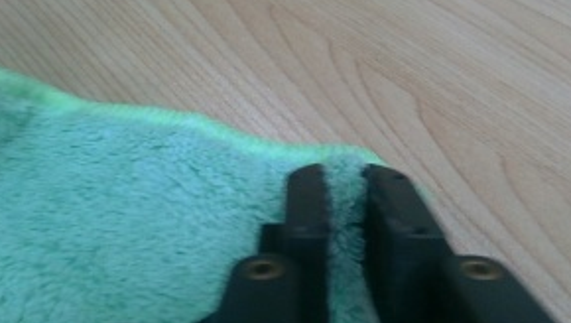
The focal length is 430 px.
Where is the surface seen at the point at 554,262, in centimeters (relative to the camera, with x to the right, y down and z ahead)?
(6.8, 2.6, 10.3)

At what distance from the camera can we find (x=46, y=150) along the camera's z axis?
109 mm

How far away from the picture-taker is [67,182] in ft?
0.33

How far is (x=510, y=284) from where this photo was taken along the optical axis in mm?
63

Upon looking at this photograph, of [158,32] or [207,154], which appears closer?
[207,154]

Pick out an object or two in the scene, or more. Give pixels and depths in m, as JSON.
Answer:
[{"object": "towel", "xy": [40, 237], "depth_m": 0.096}]

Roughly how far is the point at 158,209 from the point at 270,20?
84 mm

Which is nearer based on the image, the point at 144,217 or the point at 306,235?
the point at 306,235

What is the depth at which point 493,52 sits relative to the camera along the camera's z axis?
0.14m

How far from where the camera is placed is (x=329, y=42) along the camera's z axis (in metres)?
0.14

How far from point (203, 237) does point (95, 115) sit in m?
0.05

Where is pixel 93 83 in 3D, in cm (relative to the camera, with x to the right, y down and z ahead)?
(-6.2, -2.5, 14.4)

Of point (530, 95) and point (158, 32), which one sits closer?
point (530, 95)

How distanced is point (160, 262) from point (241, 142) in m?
0.03

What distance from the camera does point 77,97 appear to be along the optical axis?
13.8 cm

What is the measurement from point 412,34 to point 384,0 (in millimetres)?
18

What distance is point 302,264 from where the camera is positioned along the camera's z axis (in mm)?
72

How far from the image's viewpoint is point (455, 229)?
109 millimetres
